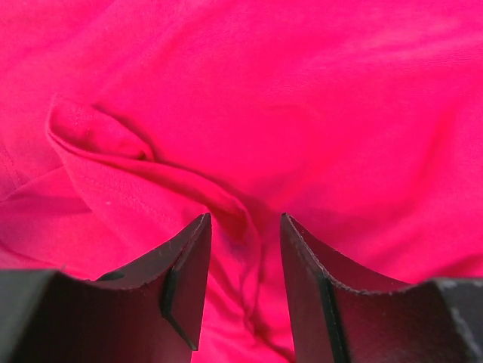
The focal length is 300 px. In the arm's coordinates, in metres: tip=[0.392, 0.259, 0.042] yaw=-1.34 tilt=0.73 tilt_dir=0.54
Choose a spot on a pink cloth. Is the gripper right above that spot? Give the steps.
Pink cloth: at (333, 113)
Spot straight below the gripper: (256, 209)
Error right in the picture ≈ 0.040 m
Error up in the picture ≈ 0.054 m
Picture right, in the arm's axes = (cos(yaw), sin(yaw)) = (cos(-1.34), sin(-1.34)) = (0.229, -0.973)
Picture up, in the arm's axes = (-sin(yaw), cos(yaw)) = (0.973, 0.229)
Move = error right × picture right + error up × picture up = 0.040 × (0.229, -0.973) + 0.054 × (0.973, 0.229) = (0.062, -0.027) m
Goal = tip + move = (0.392, 0.259) + (0.062, -0.027) = (0.454, 0.232) m
Length of the move = √(0.062² + (-0.027)²) = 0.068 m
Lined up (within 0.02 m)? 0.068 ≥ 0.02, so no
